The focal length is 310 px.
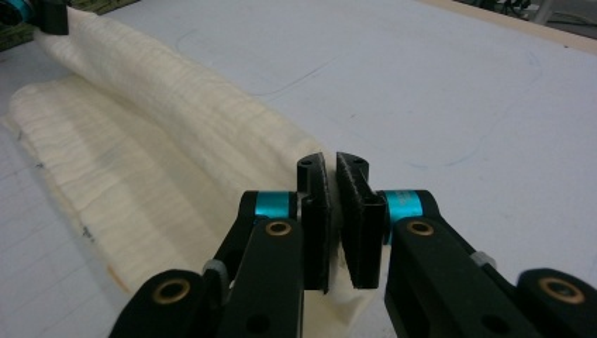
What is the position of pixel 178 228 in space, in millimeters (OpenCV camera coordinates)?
(-64, 32, 163)

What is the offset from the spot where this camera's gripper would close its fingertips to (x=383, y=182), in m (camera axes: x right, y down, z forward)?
(0.040, 0.001, 0.063)

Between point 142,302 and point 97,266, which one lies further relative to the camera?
point 97,266

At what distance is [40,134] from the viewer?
221 millimetres

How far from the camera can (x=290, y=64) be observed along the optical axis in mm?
261

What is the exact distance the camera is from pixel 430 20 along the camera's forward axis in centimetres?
29.7

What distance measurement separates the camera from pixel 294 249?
6.2cm

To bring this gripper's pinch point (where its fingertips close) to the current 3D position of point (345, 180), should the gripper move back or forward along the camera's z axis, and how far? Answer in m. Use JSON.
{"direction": "back", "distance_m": 0.021}

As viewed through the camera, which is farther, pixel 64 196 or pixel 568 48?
pixel 568 48

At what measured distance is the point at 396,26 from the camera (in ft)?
0.96

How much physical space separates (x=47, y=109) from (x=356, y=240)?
27.4cm

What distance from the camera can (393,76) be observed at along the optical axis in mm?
240

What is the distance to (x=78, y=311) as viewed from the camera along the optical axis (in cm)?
13.8

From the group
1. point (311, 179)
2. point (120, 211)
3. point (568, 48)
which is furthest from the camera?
point (568, 48)

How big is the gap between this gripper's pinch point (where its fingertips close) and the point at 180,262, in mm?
86

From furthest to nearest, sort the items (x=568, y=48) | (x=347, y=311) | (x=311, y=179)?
1. (x=568, y=48)
2. (x=347, y=311)
3. (x=311, y=179)

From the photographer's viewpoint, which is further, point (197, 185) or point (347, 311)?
point (197, 185)

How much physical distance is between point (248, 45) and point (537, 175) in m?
0.24

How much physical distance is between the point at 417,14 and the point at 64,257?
0.35 meters

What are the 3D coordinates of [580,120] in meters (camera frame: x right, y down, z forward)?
(0.184, -0.031, 0.198)

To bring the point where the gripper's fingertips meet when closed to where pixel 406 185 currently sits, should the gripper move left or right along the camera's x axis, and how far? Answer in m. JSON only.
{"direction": "right", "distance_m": 0.052}

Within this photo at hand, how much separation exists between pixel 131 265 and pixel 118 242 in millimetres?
17

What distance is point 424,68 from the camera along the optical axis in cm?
24.5

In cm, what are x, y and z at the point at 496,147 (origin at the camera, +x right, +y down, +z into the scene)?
(12.2, -1.3, 18.8)

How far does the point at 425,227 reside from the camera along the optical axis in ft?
0.23

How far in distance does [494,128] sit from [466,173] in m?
0.05

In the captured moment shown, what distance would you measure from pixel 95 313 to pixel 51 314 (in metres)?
0.02
